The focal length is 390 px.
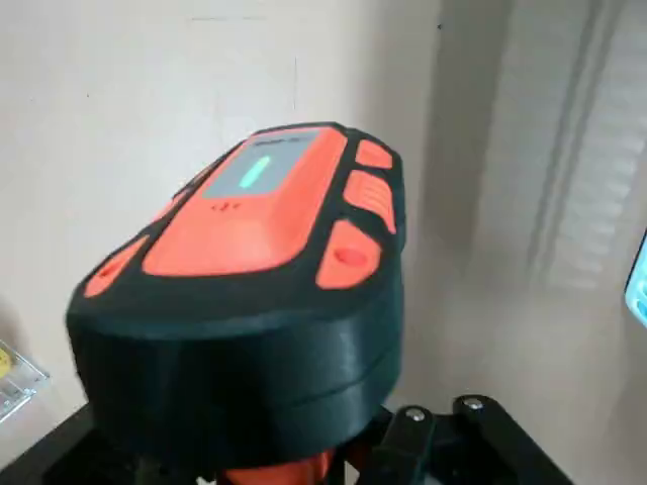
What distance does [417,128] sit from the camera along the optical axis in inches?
13.17

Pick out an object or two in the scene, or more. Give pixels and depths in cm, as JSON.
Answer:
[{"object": "scanner", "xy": [252, 292], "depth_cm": 6.0}]

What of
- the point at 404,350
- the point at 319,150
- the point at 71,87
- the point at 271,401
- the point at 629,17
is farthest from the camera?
the point at 404,350

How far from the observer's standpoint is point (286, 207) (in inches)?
3.16

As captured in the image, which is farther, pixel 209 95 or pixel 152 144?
pixel 152 144

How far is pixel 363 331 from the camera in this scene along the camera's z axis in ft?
0.199

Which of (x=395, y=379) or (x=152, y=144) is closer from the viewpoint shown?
(x=395, y=379)

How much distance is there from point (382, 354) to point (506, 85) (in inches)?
12.64

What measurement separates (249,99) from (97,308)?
12.03 inches

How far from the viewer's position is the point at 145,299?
0.200 ft

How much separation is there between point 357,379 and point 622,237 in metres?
0.408

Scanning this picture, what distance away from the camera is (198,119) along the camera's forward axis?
0.342m

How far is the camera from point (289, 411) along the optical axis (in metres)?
0.060

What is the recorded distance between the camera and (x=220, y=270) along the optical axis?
6.6cm

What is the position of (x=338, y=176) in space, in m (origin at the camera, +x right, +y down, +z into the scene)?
(0.003, -0.017, 0.095)

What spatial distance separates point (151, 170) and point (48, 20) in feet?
0.449

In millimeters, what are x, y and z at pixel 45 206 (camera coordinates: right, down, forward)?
(-279, -41, 388)

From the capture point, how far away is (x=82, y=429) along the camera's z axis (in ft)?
0.284
